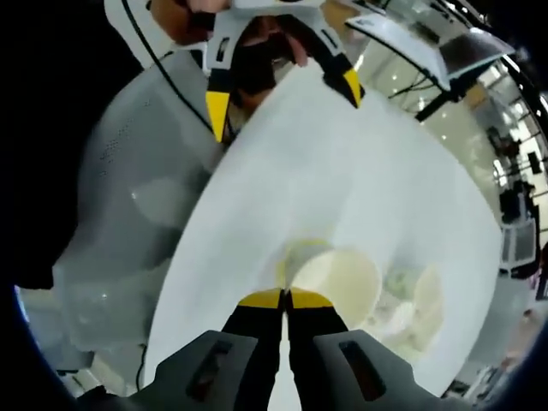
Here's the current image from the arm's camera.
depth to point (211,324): 21.5 cm
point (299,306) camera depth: 8.8 cm
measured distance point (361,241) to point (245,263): 18.1 cm
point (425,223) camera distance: 29.5 cm
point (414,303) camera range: 17.8 cm
